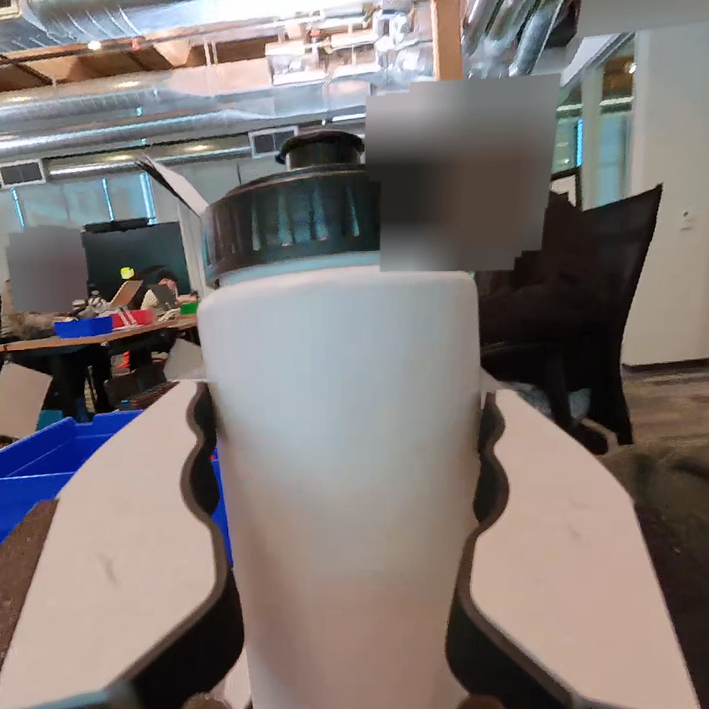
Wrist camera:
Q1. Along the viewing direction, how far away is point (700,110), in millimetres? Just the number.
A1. 3729

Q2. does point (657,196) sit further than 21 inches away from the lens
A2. Yes.

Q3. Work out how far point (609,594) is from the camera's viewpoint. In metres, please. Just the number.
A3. 0.069

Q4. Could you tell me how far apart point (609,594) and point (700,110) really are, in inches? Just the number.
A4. 179.2

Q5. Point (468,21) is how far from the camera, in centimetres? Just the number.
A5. 396.5

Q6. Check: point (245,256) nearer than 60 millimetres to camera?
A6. No.

